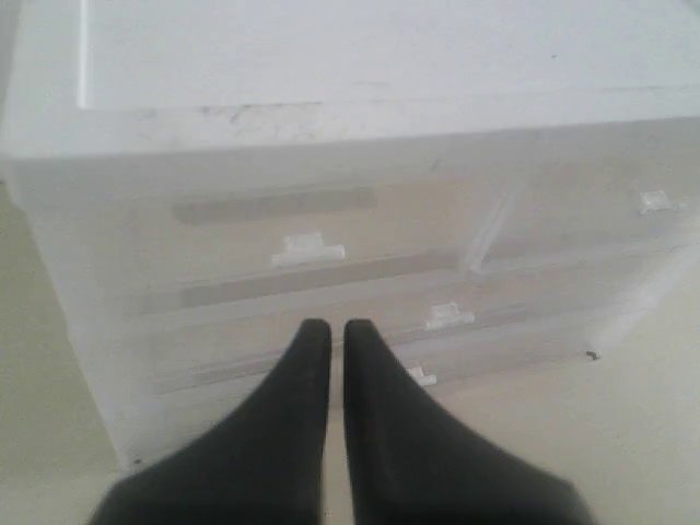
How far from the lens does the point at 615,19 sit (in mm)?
261

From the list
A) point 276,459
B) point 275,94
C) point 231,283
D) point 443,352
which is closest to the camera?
point 276,459

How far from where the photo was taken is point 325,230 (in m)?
0.203

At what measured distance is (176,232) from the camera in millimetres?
183

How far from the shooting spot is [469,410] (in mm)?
372

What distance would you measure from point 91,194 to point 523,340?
0.287m

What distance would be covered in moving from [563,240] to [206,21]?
187mm

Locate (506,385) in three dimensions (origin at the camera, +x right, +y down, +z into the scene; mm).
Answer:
(114, 106, 389)

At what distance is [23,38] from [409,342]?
0.227m

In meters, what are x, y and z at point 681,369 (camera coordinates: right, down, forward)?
(0.258, 0.101, 0.420)

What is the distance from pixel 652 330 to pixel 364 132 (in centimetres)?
38.4

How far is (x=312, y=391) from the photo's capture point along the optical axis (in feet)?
0.278

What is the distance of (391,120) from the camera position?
0.551 ft

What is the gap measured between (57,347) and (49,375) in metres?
0.021

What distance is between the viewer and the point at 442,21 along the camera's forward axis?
231 millimetres

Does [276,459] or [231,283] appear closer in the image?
[276,459]

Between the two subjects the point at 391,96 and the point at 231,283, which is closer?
the point at 391,96

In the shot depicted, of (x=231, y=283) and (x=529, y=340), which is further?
(x=529, y=340)

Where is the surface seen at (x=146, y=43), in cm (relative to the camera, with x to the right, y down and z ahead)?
(-6.9, -6.6, 18.4)

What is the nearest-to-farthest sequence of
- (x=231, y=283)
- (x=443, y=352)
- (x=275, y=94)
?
(x=275, y=94) → (x=231, y=283) → (x=443, y=352)

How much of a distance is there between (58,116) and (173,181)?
0.034 m

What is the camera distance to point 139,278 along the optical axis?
194 millimetres

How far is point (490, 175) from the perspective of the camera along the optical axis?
0.204m
